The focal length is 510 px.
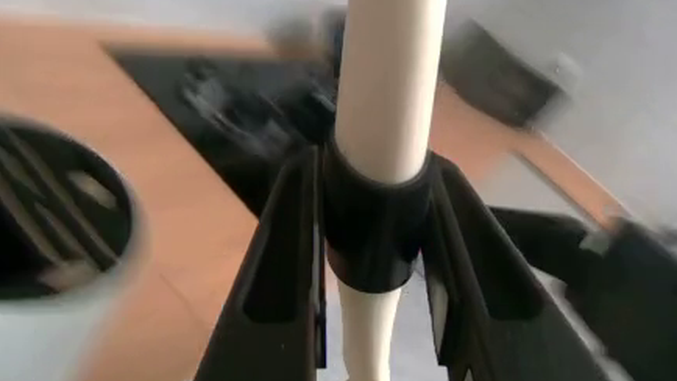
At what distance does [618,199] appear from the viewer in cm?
167.1

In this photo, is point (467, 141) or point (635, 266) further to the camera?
point (467, 141)

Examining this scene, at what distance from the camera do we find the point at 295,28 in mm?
1336

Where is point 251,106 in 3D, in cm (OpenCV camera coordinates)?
(-15.6, -15.1, 91.7)

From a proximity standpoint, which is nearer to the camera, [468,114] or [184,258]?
[184,258]

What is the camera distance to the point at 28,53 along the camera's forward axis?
650 mm

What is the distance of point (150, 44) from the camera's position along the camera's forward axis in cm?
87.3

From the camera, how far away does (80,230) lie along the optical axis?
0.27 m

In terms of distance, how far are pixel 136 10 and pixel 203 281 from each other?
597 millimetres

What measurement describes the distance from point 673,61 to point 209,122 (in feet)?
4.83

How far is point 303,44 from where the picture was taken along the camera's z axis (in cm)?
134.1

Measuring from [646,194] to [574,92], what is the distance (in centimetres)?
40.3

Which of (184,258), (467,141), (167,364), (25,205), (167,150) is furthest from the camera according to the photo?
(467,141)

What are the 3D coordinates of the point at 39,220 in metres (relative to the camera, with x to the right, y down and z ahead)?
(-0.157, 0.016, 0.262)

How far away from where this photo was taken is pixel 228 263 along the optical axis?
0.60 m

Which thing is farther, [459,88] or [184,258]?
[459,88]

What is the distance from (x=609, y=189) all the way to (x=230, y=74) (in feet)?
4.40

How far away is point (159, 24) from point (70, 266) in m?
0.82

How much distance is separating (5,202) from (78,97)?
1.452 ft

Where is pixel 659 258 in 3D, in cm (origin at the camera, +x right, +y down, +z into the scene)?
(13.6, 2.9, 21.2)

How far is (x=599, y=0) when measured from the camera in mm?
1624

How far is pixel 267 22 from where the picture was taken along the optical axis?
123.3 centimetres

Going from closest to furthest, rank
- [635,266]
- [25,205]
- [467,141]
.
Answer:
[635,266] → [25,205] → [467,141]
